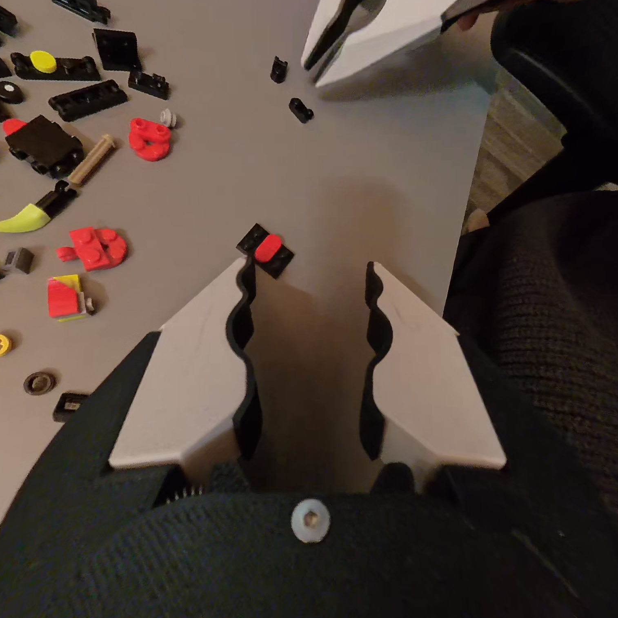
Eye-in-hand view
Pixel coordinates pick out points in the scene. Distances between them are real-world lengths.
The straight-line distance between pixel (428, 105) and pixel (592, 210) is 0.134 meters.
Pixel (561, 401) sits 0.142 meters from the camera.
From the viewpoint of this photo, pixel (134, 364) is 0.084 meters away.
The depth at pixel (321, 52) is 0.168 meters.
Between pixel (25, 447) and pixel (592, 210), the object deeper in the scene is pixel (592, 210).
